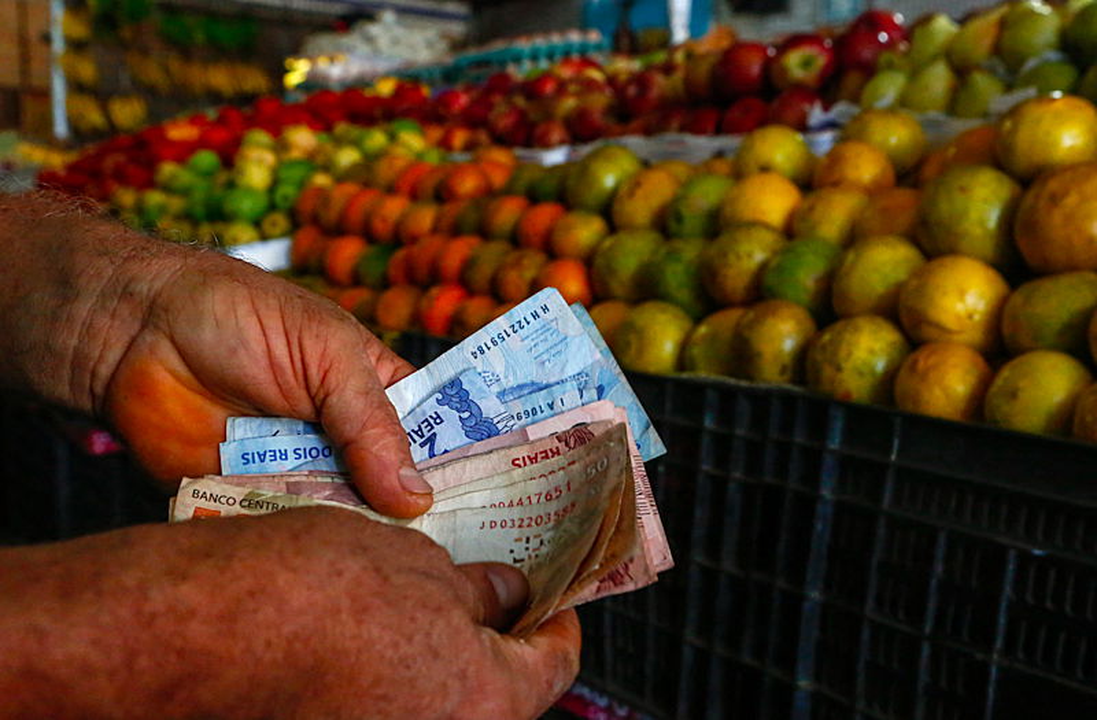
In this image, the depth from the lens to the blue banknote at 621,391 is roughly 410 mm.
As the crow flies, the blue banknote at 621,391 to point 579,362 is 19 mm.
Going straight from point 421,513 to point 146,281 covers 134 mm.
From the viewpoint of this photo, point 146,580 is 266 mm away.
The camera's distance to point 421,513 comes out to 367 mm.
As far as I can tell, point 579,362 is 404 mm from the camera.
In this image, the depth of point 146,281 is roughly 405 mm.
